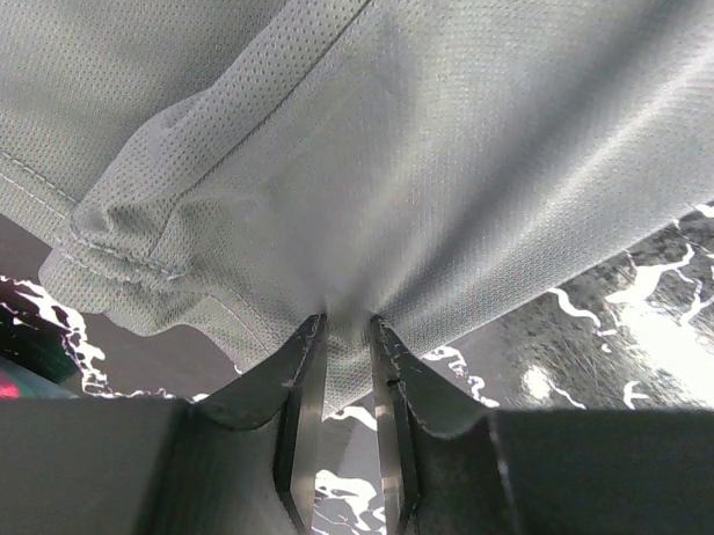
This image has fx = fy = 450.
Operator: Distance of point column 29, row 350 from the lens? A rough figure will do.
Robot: Close to 19 cm.
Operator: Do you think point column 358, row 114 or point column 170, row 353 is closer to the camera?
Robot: It's point column 358, row 114.
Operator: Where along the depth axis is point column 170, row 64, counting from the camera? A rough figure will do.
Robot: Close to 11 cm.
